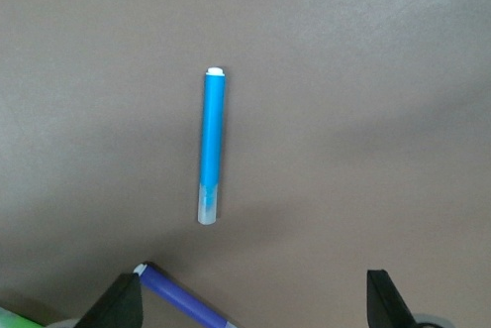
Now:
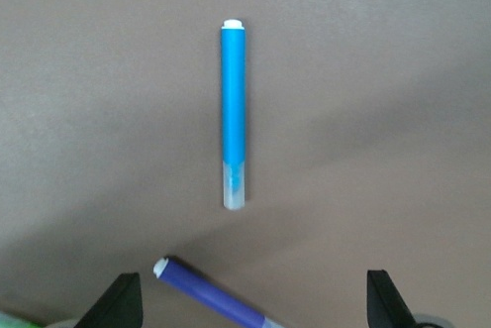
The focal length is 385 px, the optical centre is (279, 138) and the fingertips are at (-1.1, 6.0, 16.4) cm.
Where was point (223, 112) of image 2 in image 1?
[202, 142]
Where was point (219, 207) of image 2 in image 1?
[194, 221]
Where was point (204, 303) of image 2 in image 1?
[175, 306]
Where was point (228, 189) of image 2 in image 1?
[202, 207]
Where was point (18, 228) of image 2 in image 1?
[17, 229]
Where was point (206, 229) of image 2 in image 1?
[181, 239]
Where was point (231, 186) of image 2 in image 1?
[204, 204]
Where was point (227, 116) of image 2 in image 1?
[205, 146]
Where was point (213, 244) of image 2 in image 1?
[186, 253]
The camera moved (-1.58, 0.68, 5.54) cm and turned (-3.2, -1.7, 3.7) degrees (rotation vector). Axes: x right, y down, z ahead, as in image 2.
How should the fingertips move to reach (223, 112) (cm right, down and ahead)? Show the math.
Match in image 1: (202, 142)
Lens distortion: small
Corrected for the turn = (202, 142) rotated by (3.2, 1.7, -3.7) degrees = (213, 125)
Parallax in y = 125 - 112 = 13 px
Pixels from centre = 125 - 138 = -13 px
Depth = (focal length * move down - pixels from centre * move ahead) / parallax = (385 * 0.68 - (-13) * 5.54) / 13 = (261.8 - (-72.02)) / 13 = 333.82 / 13 = 25.7 cm
Right of the camera = (x - centre x) * depth / focal length = (223 - 279) * 25.7 / 385 = -3.7 cm
Down from the camera = (y - centre y) * depth / focal length = (112 - 138) * 25.7 / 385 = -1.7 cm
From the fingertips = (right, down, depth) - fingertips = (-3.7, -1.7, 25.7) - (-1.1, 6.0, 16.4) = (-2.6, -7.7, 9.3) cm
Is that point where the fingertips would close? no
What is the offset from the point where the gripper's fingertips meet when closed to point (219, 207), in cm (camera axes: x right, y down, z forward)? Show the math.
Match in image 1: (194, 221)
Lens distortion: small
Corrected for the turn = (194, 221) rotated by (3.2, 1.7, -3.7) degrees = (211, 203)
Parallax in x = 211 - 219 = -8 px, too small to triangulate
Estimated depth ~ 29.0 cm
Right of the camera = (x - centre x) * depth / focal length = (219 - 279) * 29.0 / 385 = -4.5 cm
Down from the camera = (y - centre y) * depth / focal length = (207 - 138) * 29.0 / 385 = 5.2 cm
From the fingertips = (right, down, depth) - fingertips = (-4.5, 5.2, 29.0) - (-1.1, 6.0, 16.4) = (-3.4, -0.8, 12.6) cm
Is that point where the fingertips would close? no
